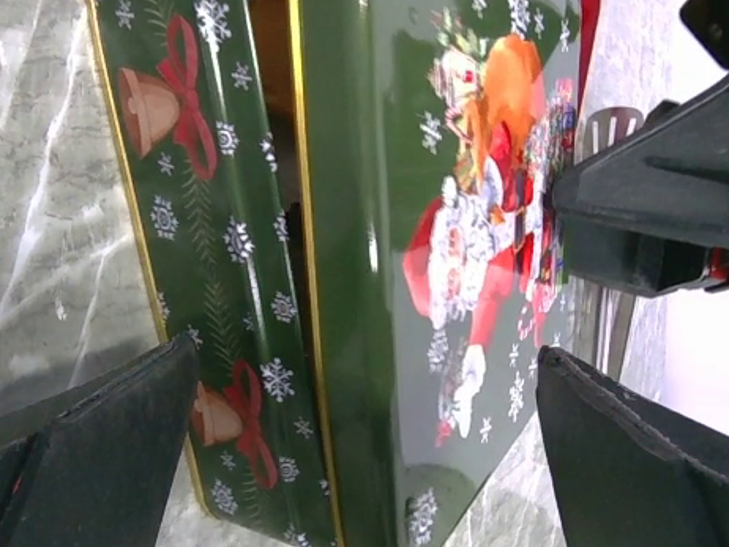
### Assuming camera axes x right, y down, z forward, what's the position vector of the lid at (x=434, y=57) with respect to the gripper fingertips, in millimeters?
[16, -70, -7]

